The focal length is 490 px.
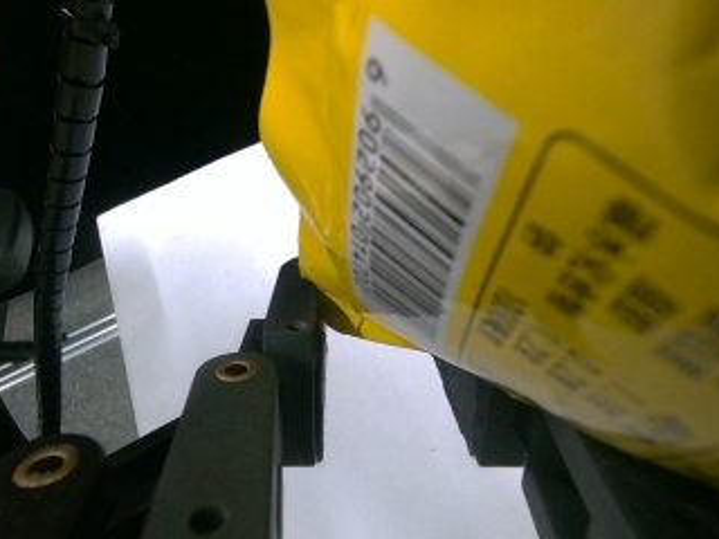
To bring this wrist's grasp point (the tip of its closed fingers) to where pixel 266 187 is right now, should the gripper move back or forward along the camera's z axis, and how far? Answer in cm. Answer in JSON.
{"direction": "forward", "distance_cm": 23.4}

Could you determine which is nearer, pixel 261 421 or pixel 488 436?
pixel 261 421

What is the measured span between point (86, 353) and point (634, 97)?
129.3cm

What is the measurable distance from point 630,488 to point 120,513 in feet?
0.206

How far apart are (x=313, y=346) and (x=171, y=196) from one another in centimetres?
31.5

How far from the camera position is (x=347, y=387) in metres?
0.234

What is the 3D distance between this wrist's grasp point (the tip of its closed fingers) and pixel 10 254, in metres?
0.199

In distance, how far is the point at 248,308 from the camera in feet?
0.906

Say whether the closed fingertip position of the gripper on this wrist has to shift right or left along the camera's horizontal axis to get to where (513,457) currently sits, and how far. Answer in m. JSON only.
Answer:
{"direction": "right", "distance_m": 0.022}

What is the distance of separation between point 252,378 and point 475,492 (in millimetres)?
155

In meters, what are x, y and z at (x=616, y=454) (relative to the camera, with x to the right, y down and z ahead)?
(0.032, 0.023, 0.061)

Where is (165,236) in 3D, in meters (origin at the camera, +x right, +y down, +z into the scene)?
(-0.134, -0.022, 0.331)

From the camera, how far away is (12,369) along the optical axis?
43.01 inches

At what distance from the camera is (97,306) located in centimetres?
122.0

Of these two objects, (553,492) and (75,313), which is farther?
(75,313)

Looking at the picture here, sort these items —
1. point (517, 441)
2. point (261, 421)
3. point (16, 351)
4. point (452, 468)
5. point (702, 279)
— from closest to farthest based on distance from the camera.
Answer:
point (702, 279)
point (261, 421)
point (517, 441)
point (452, 468)
point (16, 351)

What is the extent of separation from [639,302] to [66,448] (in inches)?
2.66

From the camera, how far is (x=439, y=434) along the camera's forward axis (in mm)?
211

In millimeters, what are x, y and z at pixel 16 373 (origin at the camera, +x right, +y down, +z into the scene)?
(-784, 239, 1083)

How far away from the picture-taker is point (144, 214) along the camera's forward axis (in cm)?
35.1

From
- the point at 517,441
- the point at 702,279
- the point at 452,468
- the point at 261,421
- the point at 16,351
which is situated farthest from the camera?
the point at 16,351

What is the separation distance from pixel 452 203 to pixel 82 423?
3.824 feet

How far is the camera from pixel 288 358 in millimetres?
82

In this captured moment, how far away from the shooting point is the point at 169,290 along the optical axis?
29.7 cm

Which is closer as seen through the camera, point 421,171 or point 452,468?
point 421,171

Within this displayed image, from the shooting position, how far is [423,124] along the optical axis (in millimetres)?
49

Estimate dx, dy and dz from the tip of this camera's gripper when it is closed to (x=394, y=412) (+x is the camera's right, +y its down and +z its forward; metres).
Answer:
(0.011, 0.058, 0.110)
